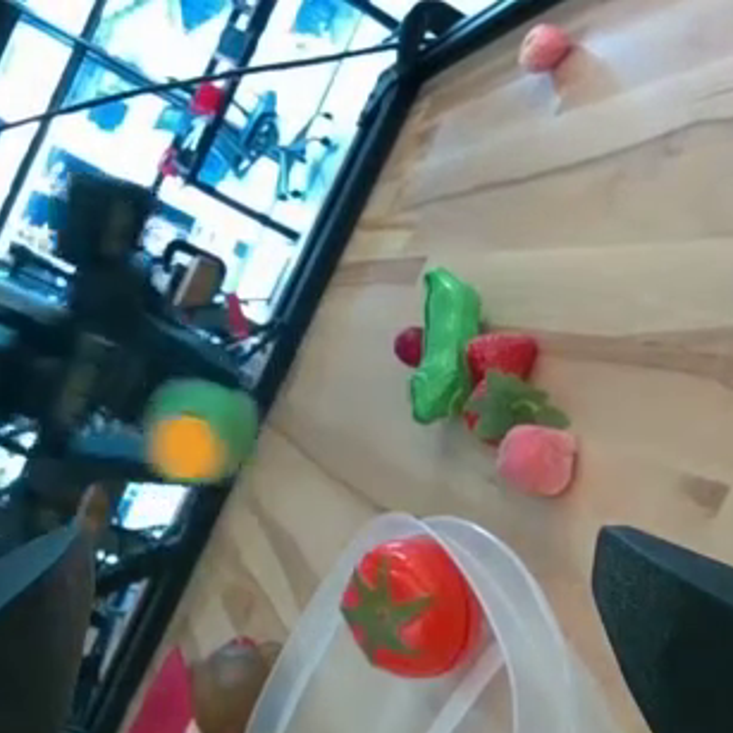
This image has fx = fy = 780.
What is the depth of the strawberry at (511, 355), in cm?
37.4
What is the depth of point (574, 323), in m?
0.359
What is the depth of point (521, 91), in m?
0.520
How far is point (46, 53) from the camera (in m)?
4.007
